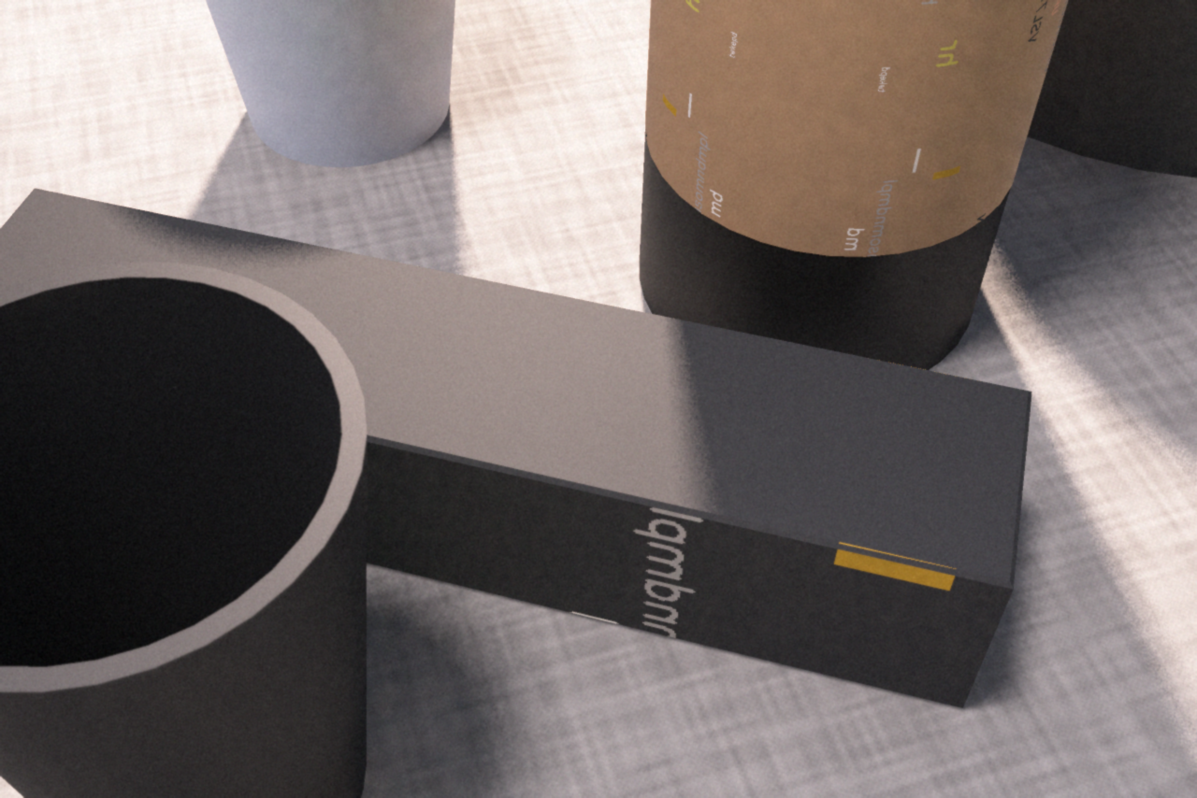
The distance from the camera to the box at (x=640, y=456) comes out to 229 mm.
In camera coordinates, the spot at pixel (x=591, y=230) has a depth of 324 mm.
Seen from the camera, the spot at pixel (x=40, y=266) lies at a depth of 257 mm.
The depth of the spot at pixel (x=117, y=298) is 189 mm.
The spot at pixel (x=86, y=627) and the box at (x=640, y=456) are 92 mm apart.
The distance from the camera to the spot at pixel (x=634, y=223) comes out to 325 mm.
